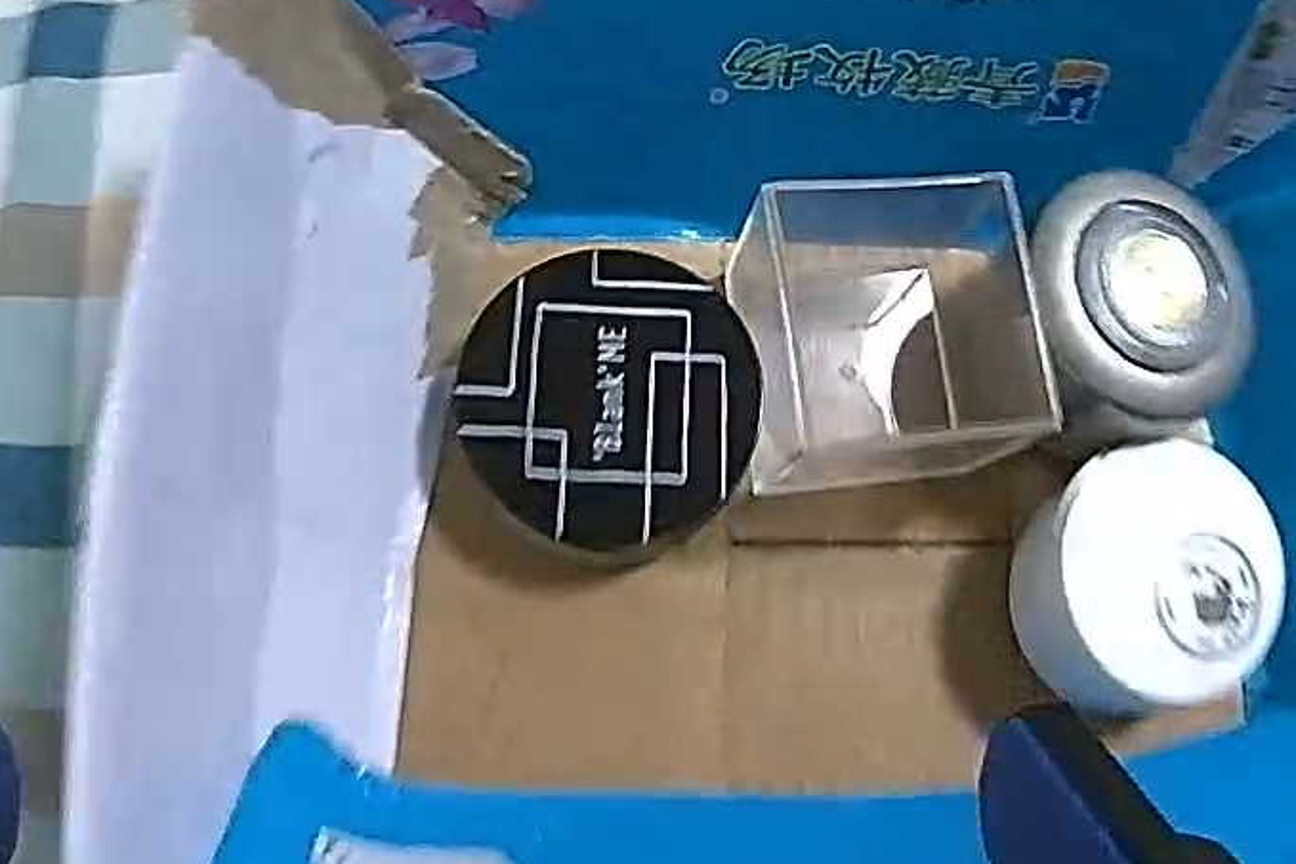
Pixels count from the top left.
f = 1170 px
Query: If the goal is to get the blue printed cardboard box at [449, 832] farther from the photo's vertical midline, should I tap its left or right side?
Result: right
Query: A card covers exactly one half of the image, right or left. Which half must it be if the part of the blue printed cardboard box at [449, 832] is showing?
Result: right
